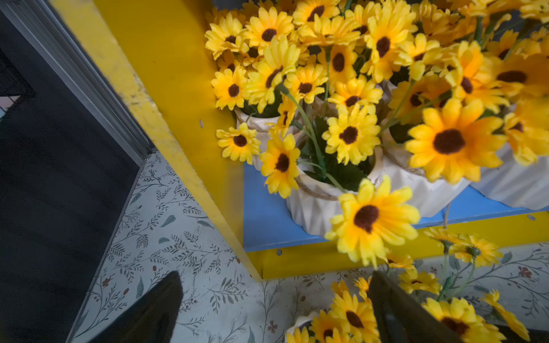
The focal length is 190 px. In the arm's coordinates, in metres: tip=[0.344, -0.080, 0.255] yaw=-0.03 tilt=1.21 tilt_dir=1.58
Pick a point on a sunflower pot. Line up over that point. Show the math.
Sunflower pot: pixel (433, 194)
Going straight down, the gripper lands at: (290, 330)
Gap right in the picture ≈ 0.135 m
Gap up in the picture ≈ 0.072 m
Picture right, in the arm's axes = (cos(yaw), sin(yaw)) = (cos(-0.03), sin(-0.03)) = (1.000, -0.030)
Picture up, in the arm's axes = (-sin(yaw), cos(yaw)) = (0.030, 1.000)
Move = gap right × picture right + gap up × picture up = 0.135 × (1.000, -0.030) + 0.072 × (0.030, 1.000) = (0.137, 0.068) m
Target = tip + move = (0.344, -0.080) + (0.137, 0.068) = (0.481, -0.012) m
Distance to move = √(0.137² + 0.068²) = 0.153 m
Lined up to begin with (within 0.02 m)? 0.153 ≥ 0.02, so no
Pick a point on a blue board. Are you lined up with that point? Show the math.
Blue board: pixel (271, 231)
Going straight down, the gripper lands at: (290, 330)
Gap right in the picture ≈ -0.012 m
Gap up in the picture ≈ 0.071 m
Picture right, in the arm's axes = (cos(yaw), sin(yaw)) = (cos(-0.03), sin(-0.03)) = (1.000, -0.030)
Picture up, in the arm's axes = (-sin(yaw), cos(yaw)) = (0.030, 1.000)
Move = gap right × picture right + gap up × picture up = -0.012 × (1.000, -0.030) + 0.071 × (0.030, 1.000) = (-0.010, 0.071) m
Target = tip + move = (0.344, -0.080) + (-0.010, 0.071) = (0.334, -0.009) m
Distance to move = √((-0.010)² + 0.071²) = 0.072 m
Lined up (within 0.02 m)? 0.072 ≥ 0.02, so no
